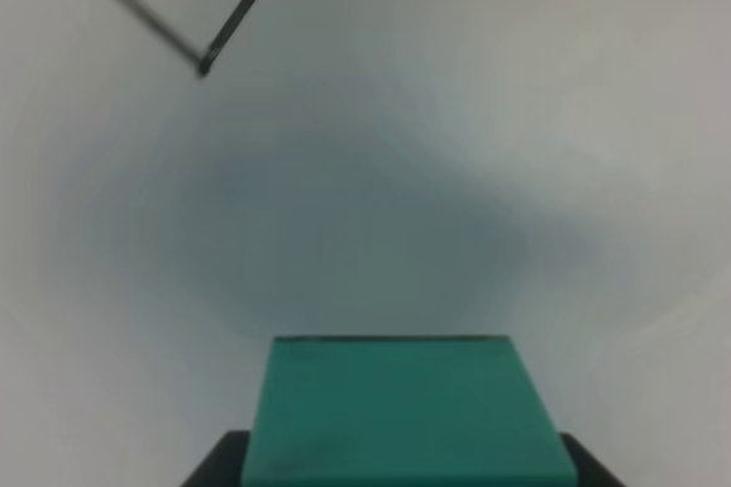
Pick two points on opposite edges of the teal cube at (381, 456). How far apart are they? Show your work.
Actual size ≈ 4.2 cm
Edges: (248, 456), (567, 456)
Size in the image = 567 − 248 = 319 px
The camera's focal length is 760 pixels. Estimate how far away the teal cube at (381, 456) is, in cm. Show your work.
Distance = focal length × actual size / size in the image = 760 × 4.2 / 319 = 10.0 cm
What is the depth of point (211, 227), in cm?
16.2
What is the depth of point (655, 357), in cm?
16.4
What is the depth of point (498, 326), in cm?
16.5
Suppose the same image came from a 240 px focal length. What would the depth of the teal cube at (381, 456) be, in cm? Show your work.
Distance = focal length × actual size / size in the image = 240 × 4.2 / 319 = 3.2 cm
